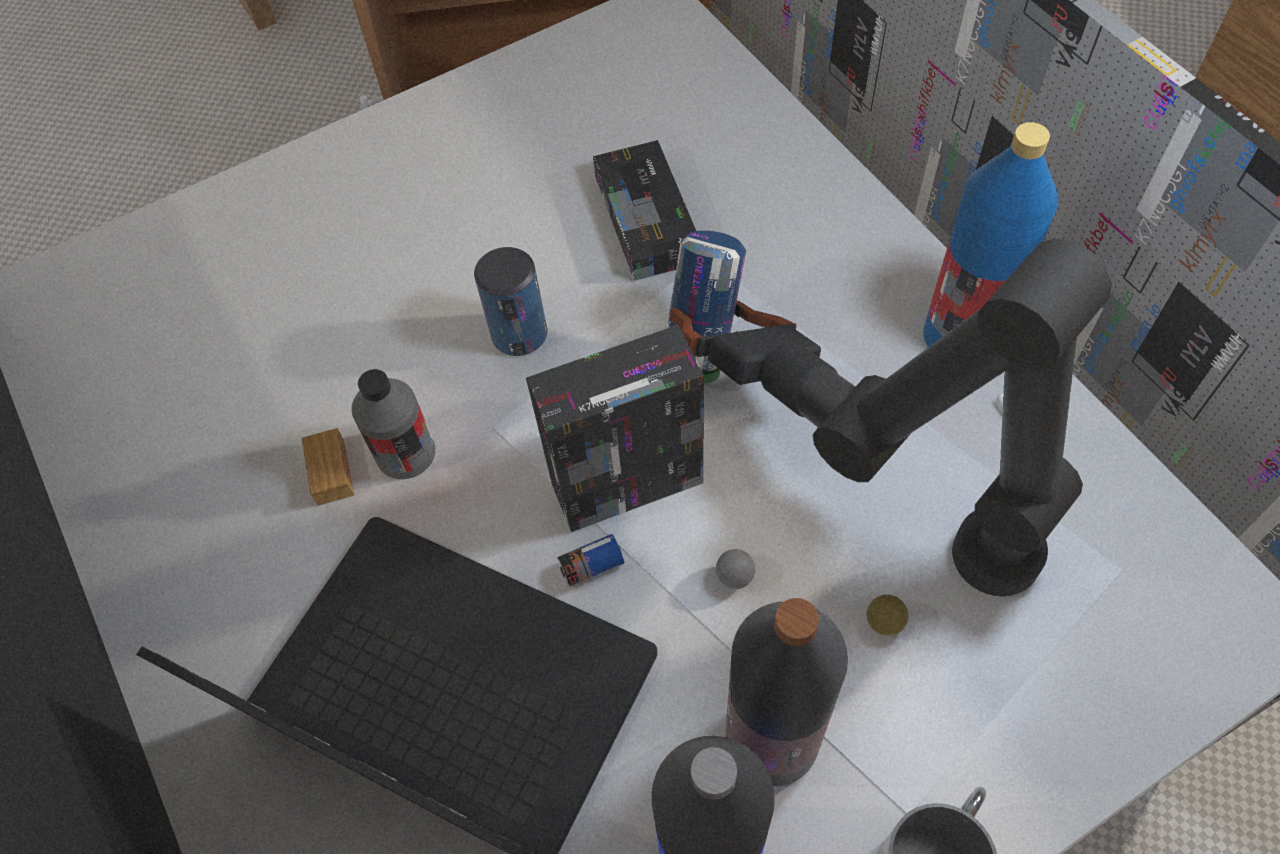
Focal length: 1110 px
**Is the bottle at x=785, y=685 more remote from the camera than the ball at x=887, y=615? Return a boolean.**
false

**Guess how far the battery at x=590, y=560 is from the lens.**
about 43.7 inches

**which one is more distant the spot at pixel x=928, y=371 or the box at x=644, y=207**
the box at x=644, y=207

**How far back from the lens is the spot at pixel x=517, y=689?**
about 42.0 inches

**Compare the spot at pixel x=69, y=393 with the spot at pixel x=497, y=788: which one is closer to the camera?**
the spot at pixel x=497, y=788

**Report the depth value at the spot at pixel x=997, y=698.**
about 41.4 inches

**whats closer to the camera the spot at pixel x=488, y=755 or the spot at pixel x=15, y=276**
the spot at pixel x=488, y=755

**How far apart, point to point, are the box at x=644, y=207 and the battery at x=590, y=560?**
about 18.1 inches

